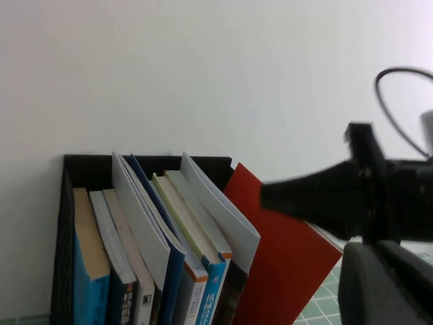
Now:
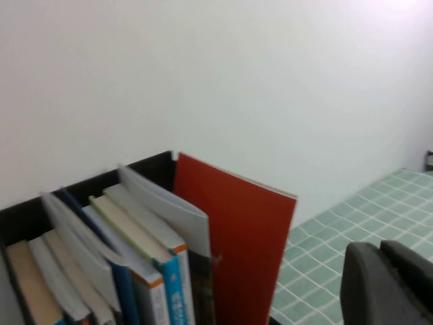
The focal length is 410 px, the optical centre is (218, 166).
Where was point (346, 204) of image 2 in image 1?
hidden
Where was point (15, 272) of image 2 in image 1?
[71, 215]
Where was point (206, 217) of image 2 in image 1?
[259, 237]
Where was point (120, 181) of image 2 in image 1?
[180, 169]
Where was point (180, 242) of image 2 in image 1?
[227, 249]
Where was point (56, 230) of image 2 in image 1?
[116, 191]
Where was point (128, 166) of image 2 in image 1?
[192, 158]
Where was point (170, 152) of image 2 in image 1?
[229, 159]
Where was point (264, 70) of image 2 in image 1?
[342, 119]
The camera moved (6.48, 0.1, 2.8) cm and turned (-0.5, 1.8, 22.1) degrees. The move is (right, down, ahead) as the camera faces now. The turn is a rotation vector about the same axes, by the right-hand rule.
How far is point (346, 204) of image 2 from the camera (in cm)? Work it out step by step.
In image 1: hidden, so can't triangulate
Depth by eye ≈ 93.1 cm
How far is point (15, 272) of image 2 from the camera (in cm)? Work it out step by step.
In image 1: (71, 215)
Lens distortion: small
Corrected for the turn = (71, 215) rotated by (0.5, -1.8, -22.1) degrees = (86, 267)
Disparity in x = 86 − 15 = 71 px
Pixels from centre = 86 − 218 = -132 px
Depth = (focal length × move right − pixels from centre × move ahead) / disparity = (410 × 6.48 − (-132) × 2.8) / 71 = (2656.8 − (-369.6)) / 71 = 3026.4 / 71 = 42.6 cm
